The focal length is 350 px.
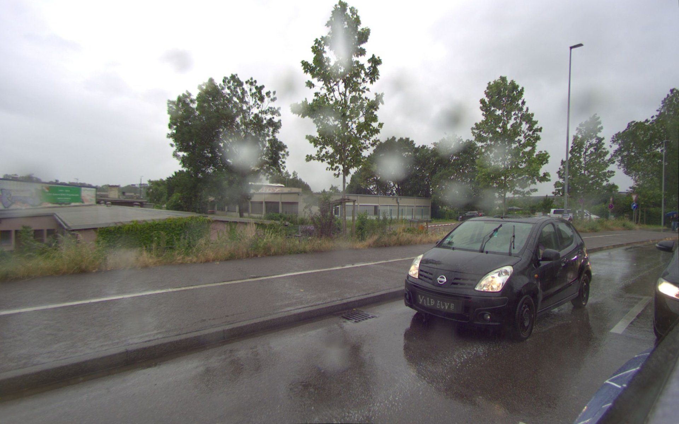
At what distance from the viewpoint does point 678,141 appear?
140ft

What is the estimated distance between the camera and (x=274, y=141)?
1470 inches

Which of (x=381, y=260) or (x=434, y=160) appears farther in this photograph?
(x=434, y=160)

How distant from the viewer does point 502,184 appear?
20.0 m

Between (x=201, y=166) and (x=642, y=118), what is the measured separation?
55.7 metres

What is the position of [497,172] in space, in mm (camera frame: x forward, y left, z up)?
(19531, -9061, 1897)

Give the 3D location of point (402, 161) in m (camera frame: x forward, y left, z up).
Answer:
(78.79, -15.11, 10.06)

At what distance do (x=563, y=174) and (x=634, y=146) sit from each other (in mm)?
34860

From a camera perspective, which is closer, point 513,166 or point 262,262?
point 262,262

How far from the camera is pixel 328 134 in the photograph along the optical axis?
37.4 feet

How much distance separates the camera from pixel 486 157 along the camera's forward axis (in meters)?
20.4

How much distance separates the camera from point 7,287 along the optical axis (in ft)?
18.0

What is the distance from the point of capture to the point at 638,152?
49.7 meters

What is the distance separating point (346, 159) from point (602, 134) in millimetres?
24851

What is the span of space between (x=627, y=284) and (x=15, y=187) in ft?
187

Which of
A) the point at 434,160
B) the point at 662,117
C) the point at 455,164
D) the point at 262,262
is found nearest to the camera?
the point at 262,262

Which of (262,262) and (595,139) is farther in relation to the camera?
(595,139)

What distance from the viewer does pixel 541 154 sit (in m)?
20.0

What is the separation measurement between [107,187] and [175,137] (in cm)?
3696

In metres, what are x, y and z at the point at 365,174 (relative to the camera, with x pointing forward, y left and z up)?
(77.50, -6.68, 7.05)

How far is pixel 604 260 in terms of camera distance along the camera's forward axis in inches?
434

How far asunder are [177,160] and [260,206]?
22.6 m

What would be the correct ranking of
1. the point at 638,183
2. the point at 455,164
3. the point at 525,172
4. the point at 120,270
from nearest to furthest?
the point at 120,270
the point at 525,172
the point at 638,183
the point at 455,164
